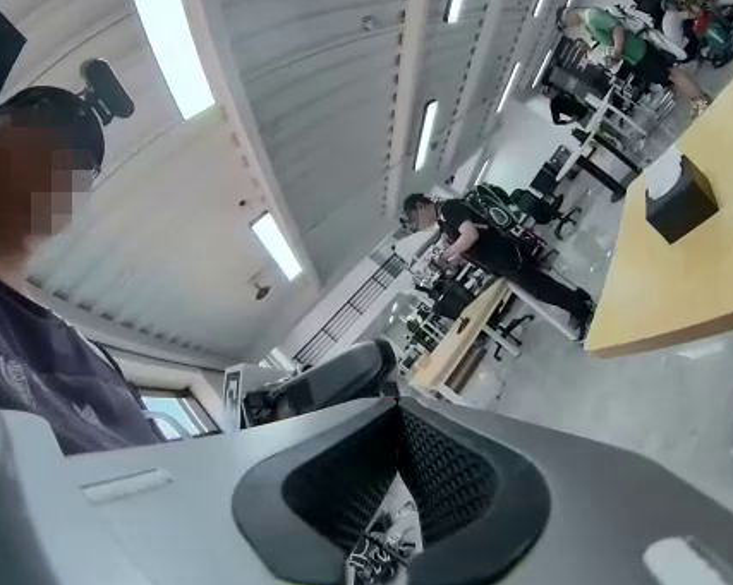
Tell me which of pixel x=539, y=402 and pixel x=347, y=83 sits nearer to the lens.
=> pixel x=539, y=402
Depth reading at pixel x=503, y=340? Give it in feet. A rough figure will do. Leave out the unit.
=> 8
Tell me the distance from the camera to pixel x=328, y=217. Give it in feet. A rough figure will do. Leave out the unit.
=> 11
Camera distance of pixel x=332, y=52? Give it in feet. A rough figure will do. Leave out the unit.
=> 5
